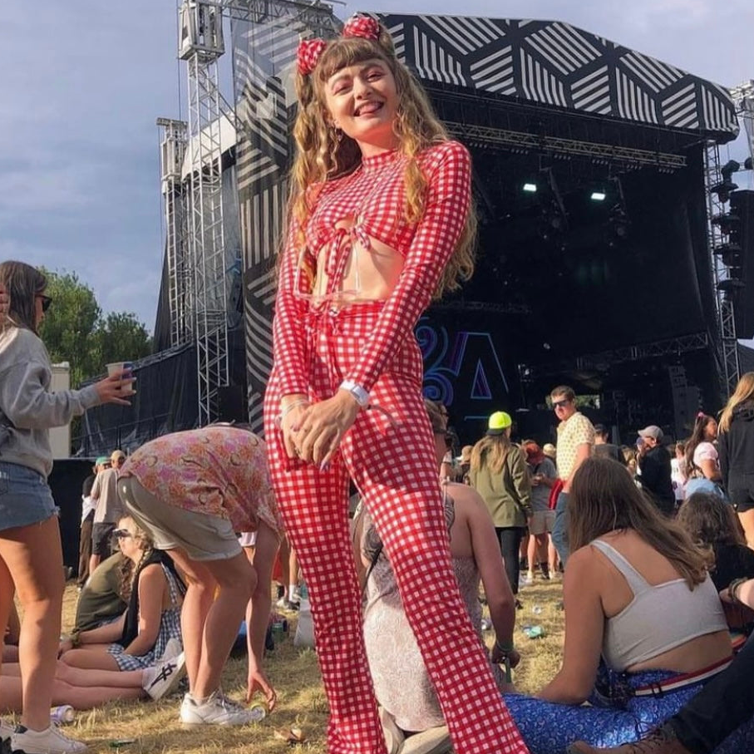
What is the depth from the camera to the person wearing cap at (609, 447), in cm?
681.4
